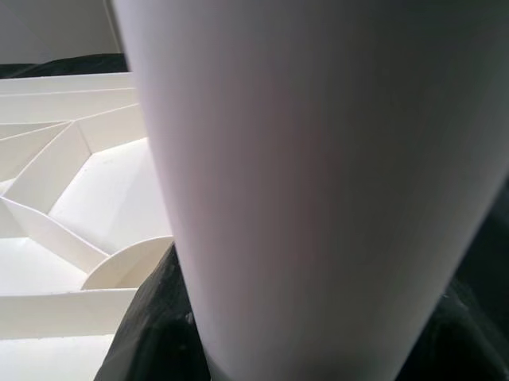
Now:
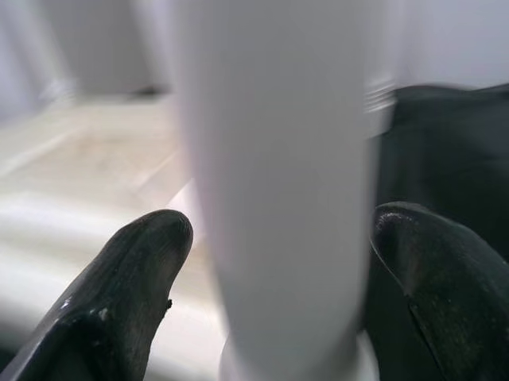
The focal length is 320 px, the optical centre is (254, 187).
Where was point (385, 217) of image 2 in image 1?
moved
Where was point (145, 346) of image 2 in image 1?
on the gripper
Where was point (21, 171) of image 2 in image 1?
out of view
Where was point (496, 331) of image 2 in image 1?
on the gripper
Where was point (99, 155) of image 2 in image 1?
out of view
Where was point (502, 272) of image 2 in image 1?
on the gripper
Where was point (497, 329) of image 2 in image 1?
on the gripper
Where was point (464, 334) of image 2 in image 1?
on the gripper
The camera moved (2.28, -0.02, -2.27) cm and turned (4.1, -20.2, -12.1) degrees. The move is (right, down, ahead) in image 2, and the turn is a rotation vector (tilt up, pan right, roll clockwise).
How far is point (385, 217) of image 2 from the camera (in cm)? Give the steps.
In image 1: it moved, so can't triangulate
Depth ≈ 8.1 cm
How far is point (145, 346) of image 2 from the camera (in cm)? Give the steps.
In image 1: it moves with the camera, so can't triangulate
Depth ≈ 6.5 cm
